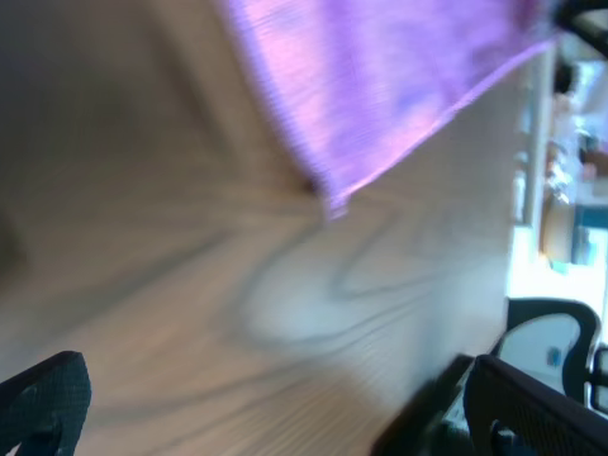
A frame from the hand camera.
hand lateral shift for the purple cloth at pixel column 369, row 67 - Right by 6 cm
the purple cloth at pixel column 369, row 67 forward offset from the gripper tips along the tool axis - 21 cm
vertical aim offset for the purple cloth at pixel column 369, row 67, gripper frame - Up by 5 cm
